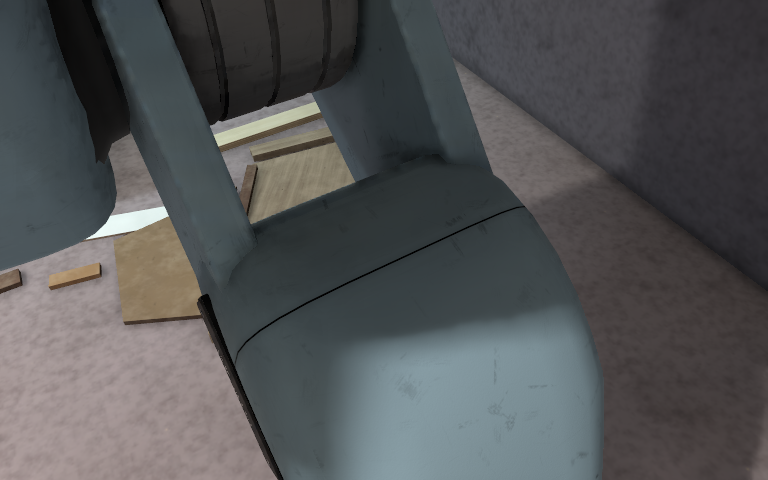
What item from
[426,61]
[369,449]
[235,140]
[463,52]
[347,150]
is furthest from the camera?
[463,52]

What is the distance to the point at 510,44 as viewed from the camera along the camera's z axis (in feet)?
5.16

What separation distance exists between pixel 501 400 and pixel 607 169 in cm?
131.3

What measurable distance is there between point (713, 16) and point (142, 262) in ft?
3.90

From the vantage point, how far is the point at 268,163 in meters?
1.47

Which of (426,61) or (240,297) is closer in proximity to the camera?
(240,297)

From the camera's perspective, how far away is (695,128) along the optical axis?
1.14 meters

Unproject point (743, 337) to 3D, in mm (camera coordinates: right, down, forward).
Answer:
(644, 175, 1042)

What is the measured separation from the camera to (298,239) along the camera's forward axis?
0.709 ft

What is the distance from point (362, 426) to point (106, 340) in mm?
1050

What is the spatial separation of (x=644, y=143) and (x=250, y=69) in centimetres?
119.9

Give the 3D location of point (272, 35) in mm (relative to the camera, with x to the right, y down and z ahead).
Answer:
(-48, -88, 249)

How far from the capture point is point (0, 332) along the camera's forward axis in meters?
1.12

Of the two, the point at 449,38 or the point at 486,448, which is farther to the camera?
the point at 449,38

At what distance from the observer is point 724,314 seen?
3.546ft

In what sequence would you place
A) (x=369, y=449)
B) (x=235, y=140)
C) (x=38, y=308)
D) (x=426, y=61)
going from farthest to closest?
1. (x=235, y=140)
2. (x=38, y=308)
3. (x=426, y=61)
4. (x=369, y=449)

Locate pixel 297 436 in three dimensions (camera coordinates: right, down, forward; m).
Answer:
(-0.029, 0.066, 0.194)

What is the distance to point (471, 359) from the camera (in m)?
0.20

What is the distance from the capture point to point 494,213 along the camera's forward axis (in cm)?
22.6

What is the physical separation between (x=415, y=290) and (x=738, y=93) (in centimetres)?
107.0

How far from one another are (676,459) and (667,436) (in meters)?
0.04

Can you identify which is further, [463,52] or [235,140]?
[463,52]

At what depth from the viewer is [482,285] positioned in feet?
0.69
